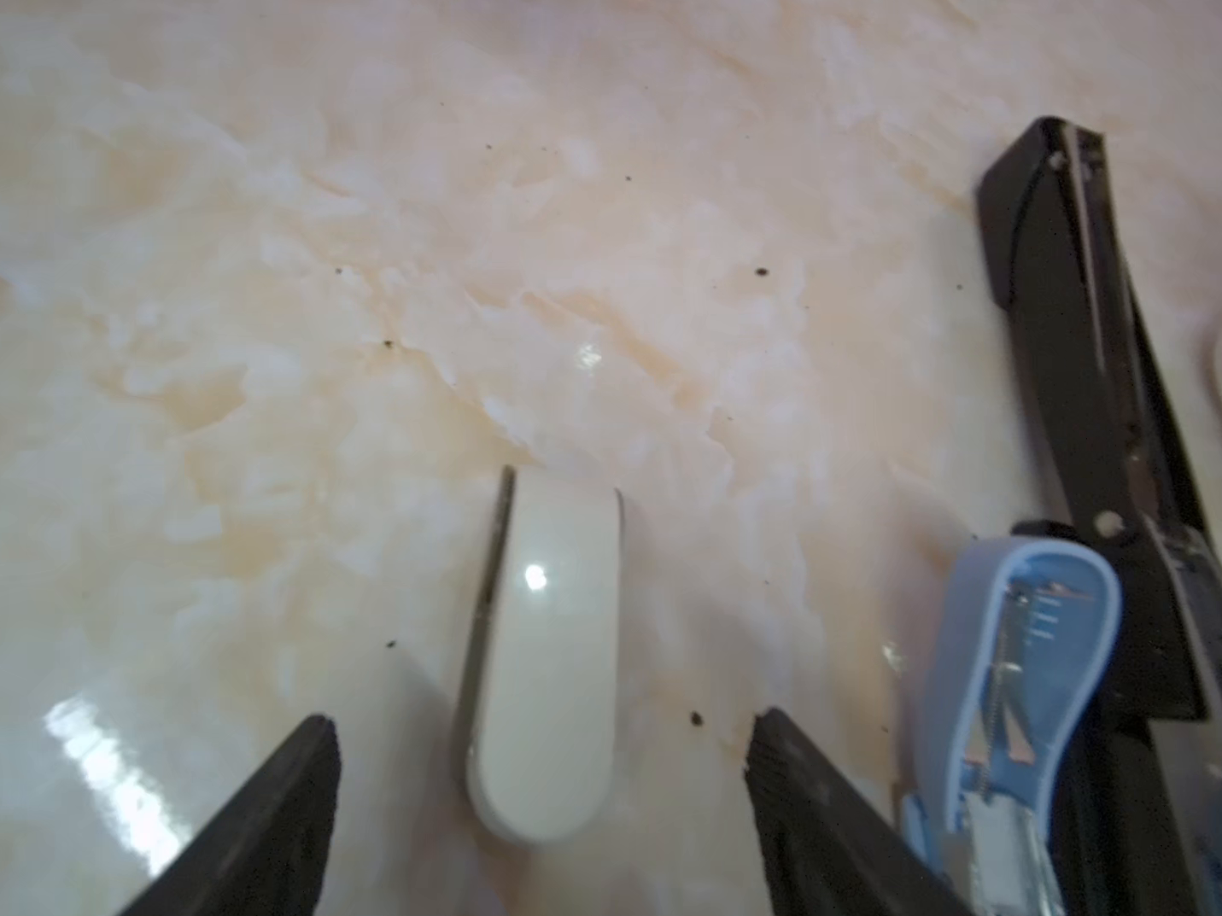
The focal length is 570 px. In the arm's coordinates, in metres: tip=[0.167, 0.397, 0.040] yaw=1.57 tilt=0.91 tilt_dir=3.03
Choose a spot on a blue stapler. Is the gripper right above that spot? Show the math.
Blue stapler: at (1015, 658)
Going straight down, the gripper lands at: (535, 744)
Error right in the image ≈ 0.106 m
Error up in the image ≈ 0.013 m
Image right, in the arm's axes = (cos(yaw), sin(yaw)) = (cos(1.57), sin(1.57)) = (0.001, 1.000)
Image up, in the arm's axes = (-sin(yaw), cos(yaw)) = (-1.000, 0.001)
Move = error right × image right + error up × image up = 0.106 × (0.001, 1.000) + 0.013 × (-1.000, 0.001) = (-0.013, 0.106) m
Target = tip + move = (0.167, 0.397) + (-0.013, 0.106) = (0.154, 0.503) m
Distance to move = √((-0.013)² + 0.106²) = 0.107 m
Lined up (within 0.02 m)? 0.107 ≥ 0.02, so no
